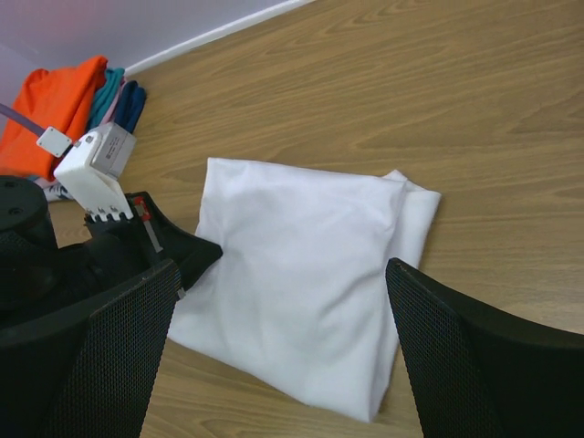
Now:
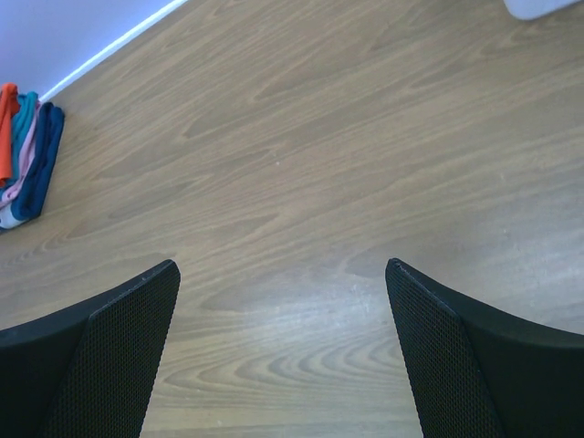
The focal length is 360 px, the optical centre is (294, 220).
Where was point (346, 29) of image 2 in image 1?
[484, 96]
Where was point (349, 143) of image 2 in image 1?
[462, 237]
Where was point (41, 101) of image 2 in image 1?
[126, 77]
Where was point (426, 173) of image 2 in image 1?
[555, 308]
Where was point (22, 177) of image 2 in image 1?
hidden
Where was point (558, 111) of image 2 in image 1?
out of view
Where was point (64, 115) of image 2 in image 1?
[146, 97]
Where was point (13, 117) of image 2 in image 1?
[97, 91]
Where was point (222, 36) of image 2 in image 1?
[331, 61]
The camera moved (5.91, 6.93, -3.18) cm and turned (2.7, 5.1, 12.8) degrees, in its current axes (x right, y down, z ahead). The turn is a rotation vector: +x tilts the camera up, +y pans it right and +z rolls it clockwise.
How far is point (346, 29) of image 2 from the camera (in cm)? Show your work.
Match in image 1: (484, 96)
Lens distortion: small
Without the rotation = (484, 96) rotated by (-2.7, -5.1, -12.8) degrees = (414, 86)
Disparity in x = 414 − 346 = 68 px
Pixels from centre = 414 − 294 = 120 px
Depth = (focal length × move right − pixels from centre × move ahead) ÷ disparity = (360 × 5.91 − 120 × (-3.18)) ÷ 68 = (2127.6 − (-381.6)) ÷ 68 = 2509.2 ÷ 68 = 36.9 cm
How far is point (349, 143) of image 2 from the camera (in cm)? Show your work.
Match in image 1: (462, 237)
Lens distortion: small
Without the rotation = (462, 237) rotated by (-2.7, -5.1, -12.8) degrees = (426, 220)
Disparity in x = 426 − 349 = 77 px
Pixels from centre = 426 − 294 = 132 px
Depth = (focal length × move right − pixels from centre × move ahead) ÷ disparity = (360 × 5.91 − 132 × (-3.18)) ÷ 77 = (2127.6 − (-419.76)) ÷ 77 = 2547.36 ÷ 77 = 33.1 cm
